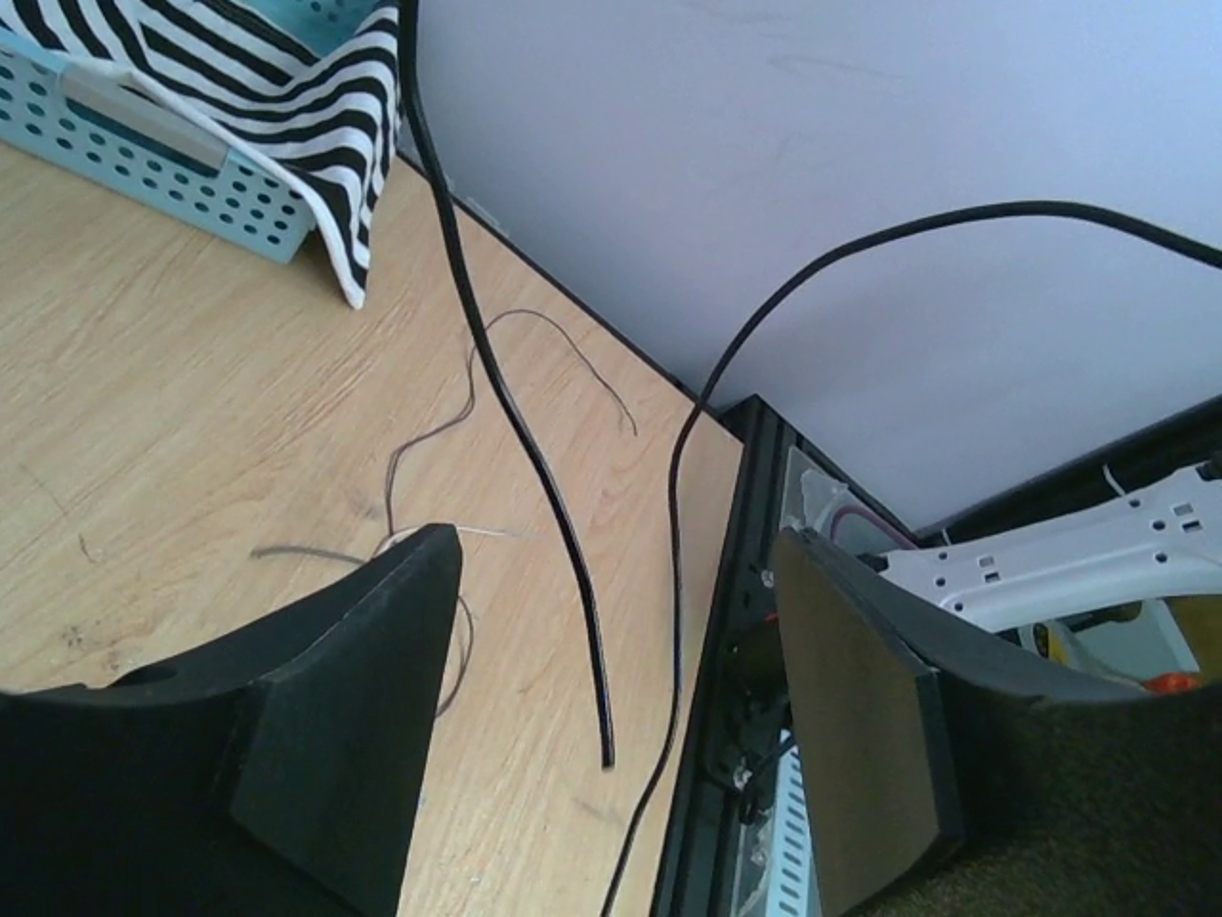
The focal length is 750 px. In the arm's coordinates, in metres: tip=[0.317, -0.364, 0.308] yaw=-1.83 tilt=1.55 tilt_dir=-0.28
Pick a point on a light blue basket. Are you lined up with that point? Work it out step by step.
Light blue basket: pixel (86, 125)
Going straight down, the gripper lands at: (225, 824)
Offset right in the image: about -0.186 m
Offset up in the image: about 0.322 m
Image right, in the arm's axes = (cos(yaw), sin(yaw)) = (cos(-1.83), sin(-1.83)) = (-0.256, -0.967)
Image up, in the arm's axes = (-sin(yaw), cos(yaw)) = (0.967, -0.256)
Move = offset right * image right + offset up * image up = -0.186 * (-0.256, -0.967) + 0.322 * (0.967, -0.256) = (0.359, 0.097) m
Target = tip + move = (0.317, -0.364) + (0.359, 0.097) = (0.676, -0.267) m
Distance to move = sqrt(0.359^2 + 0.097^2) = 0.372 m
Lined up (within 0.02 m)? 0.372 >= 0.02, so no
